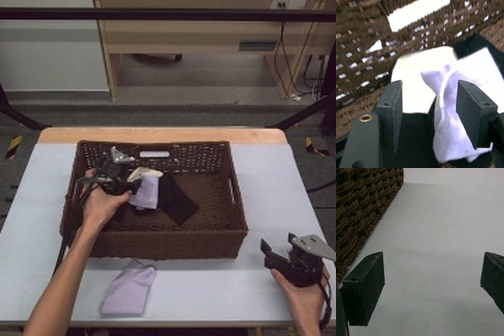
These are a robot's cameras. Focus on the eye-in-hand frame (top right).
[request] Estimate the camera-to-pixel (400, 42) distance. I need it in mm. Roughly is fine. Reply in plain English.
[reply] The distance between the lens and pixel (400, 42) is 161 millimeters.
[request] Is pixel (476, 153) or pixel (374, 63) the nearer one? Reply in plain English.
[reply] Between pixel (476, 153) and pixel (374, 63), the one more in the foreground is pixel (476, 153).
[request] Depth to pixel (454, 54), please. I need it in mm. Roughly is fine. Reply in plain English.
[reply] In this image, the depth of pixel (454, 54) is roughly 187 millimeters.
